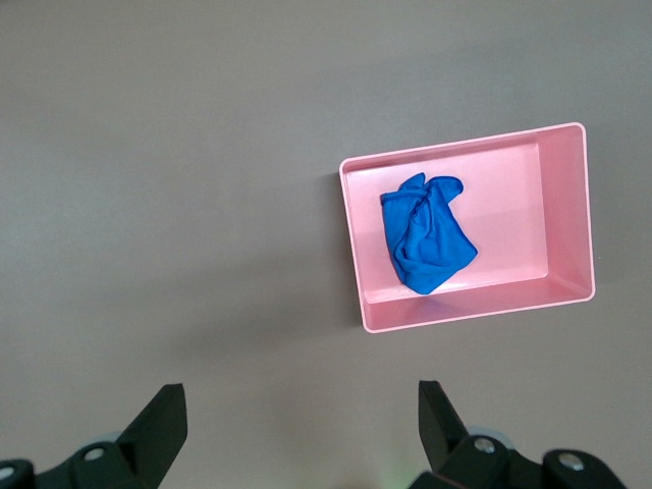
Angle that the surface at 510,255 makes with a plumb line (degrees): 90 degrees
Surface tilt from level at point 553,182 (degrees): 84 degrees
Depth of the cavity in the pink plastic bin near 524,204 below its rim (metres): 0.09 m
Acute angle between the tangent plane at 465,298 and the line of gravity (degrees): 5 degrees
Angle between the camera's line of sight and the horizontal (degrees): 81 degrees
